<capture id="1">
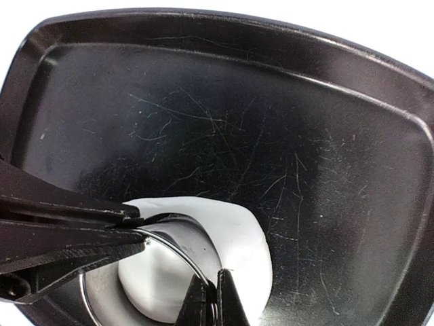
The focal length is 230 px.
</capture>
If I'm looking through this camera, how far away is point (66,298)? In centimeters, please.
13.4cm

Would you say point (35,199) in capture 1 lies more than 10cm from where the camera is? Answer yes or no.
no

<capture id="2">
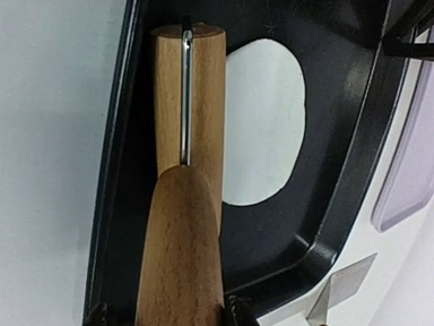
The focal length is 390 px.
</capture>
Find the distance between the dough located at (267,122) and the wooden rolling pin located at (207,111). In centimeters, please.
8.0cm

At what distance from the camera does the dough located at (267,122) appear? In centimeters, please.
22.2cm

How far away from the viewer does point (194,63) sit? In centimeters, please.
13.8cm

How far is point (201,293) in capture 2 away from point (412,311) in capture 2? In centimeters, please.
76.3cm

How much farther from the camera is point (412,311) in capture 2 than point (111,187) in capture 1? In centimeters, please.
55.4cm

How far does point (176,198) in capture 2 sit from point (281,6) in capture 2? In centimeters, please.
13.0cm

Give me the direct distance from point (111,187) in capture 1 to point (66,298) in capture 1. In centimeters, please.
10.4cm

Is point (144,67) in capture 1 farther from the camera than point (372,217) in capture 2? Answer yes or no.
no

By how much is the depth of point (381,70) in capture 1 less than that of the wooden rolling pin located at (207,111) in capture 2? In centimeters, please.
5.2cm

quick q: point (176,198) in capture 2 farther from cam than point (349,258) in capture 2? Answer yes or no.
no

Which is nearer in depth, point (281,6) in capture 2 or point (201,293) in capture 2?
point (201,293) in capture 2

